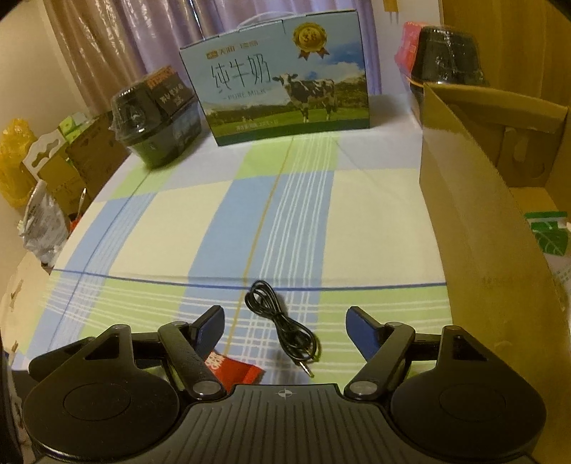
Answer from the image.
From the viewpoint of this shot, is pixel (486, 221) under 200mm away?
Yep.
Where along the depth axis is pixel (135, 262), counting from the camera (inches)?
12.6
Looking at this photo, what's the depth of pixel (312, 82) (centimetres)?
34.8
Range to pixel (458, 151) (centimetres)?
15.0
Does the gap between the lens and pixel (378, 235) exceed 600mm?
Nope.
